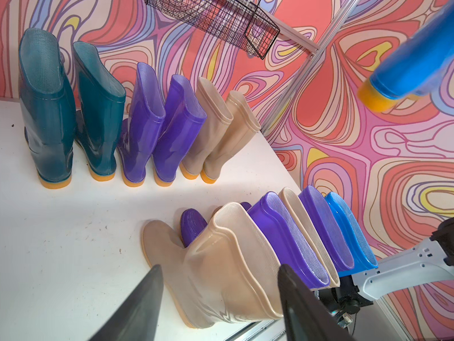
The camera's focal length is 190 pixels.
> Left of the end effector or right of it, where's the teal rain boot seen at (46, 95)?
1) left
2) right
1
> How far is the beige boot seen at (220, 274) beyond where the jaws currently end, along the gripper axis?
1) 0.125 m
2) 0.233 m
1
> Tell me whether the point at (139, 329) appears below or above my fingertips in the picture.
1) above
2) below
2
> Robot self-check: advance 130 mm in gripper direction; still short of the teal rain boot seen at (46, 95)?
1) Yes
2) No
1
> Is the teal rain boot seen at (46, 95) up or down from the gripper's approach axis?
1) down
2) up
2
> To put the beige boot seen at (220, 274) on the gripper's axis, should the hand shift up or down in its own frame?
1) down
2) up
1
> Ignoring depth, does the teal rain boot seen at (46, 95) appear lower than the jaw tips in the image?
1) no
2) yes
1
